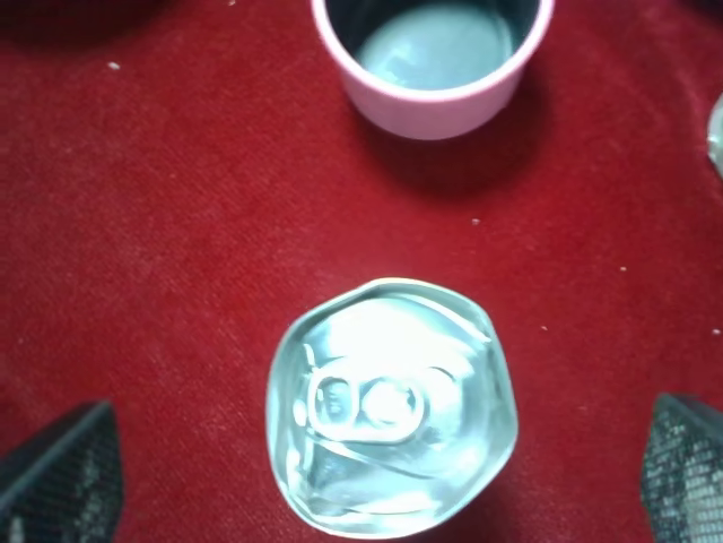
Of pixel (165, 39) and the tall slim red drink can @ (390, 420), which sits deeper in the scene? -> pixel (165, 39)
how far away is pixel (333, 152) from the camera in this shot
In inches, please. -> 11.8 in
Which is nearer to us in this shot, pixel (647, 388) or pixel (363, 347)? -> pixel (363, 347)
Is pixel (673, 198) at less than 5 in from the camera? Reply YES or NO. -> NO
What's the camera's distance to pixel (594, 36) in inches? -> 11.8 in
How far off is pixel (590, 472) from whoever took this picture in inches? -> 10.9 in
The tall slim red drink can @ (390, 420) and pixel (165, 39): distance in inches? -> 9.3 in
